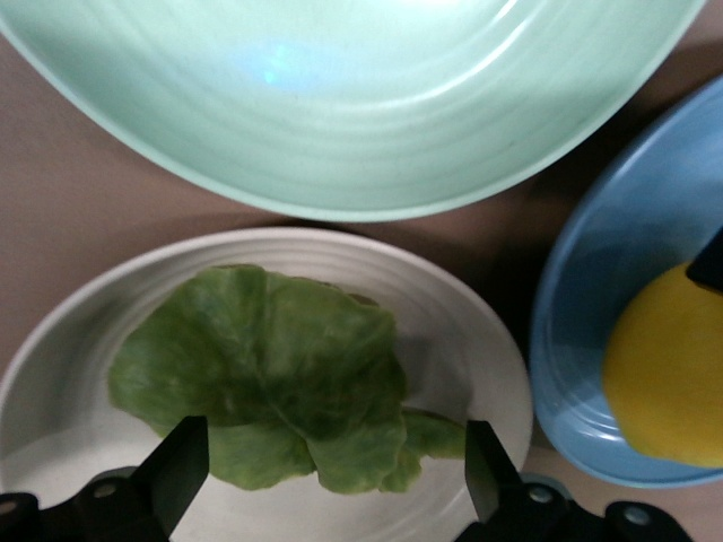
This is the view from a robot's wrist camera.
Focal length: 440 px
Q1. Would a small pan to the right move the lemon closer to the edge of the picture? Format: JSON
A1. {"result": "no"}

Q2. Suppose a gust pushed the lettuce leftward in the camera's view. Would that bring it nearer to the lemon side to side? Format: JSON
A2. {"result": "no"}

